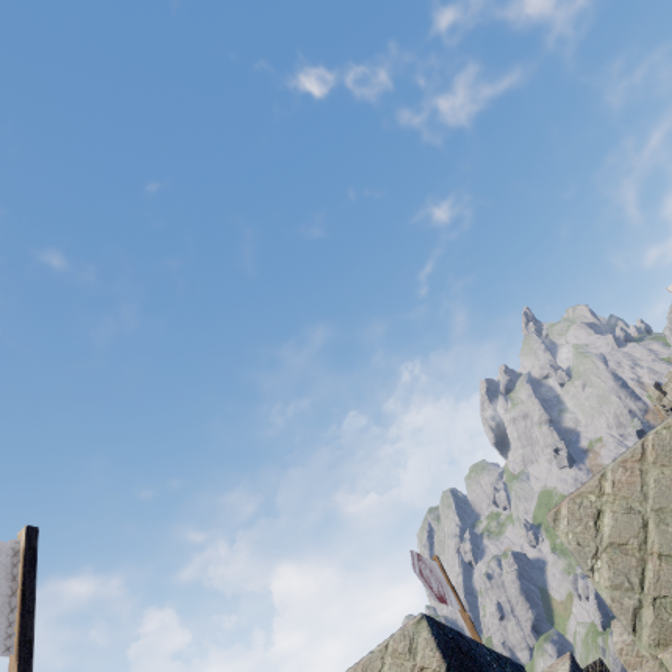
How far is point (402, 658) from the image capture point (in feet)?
12.4

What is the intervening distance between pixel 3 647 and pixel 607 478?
22.5 ft

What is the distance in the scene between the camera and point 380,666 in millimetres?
3860

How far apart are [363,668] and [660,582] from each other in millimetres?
2319

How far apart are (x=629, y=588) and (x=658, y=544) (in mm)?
329

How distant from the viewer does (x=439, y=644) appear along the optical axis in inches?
144

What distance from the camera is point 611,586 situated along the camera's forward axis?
3019 millimetres

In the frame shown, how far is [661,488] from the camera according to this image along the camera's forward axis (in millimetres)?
3012

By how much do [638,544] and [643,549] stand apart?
0.04 meters

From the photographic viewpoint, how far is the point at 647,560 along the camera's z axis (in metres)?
2.94

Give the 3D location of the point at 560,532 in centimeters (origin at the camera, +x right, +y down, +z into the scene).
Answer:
(157, 136, 333)

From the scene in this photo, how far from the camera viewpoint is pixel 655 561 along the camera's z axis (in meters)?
2.91

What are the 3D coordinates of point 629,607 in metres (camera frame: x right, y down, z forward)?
(1.82, 1.67, 2.92)

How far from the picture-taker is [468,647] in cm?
386

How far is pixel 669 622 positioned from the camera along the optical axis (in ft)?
9.08

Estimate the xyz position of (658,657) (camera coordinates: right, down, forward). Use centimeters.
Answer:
(176, 174, 256)
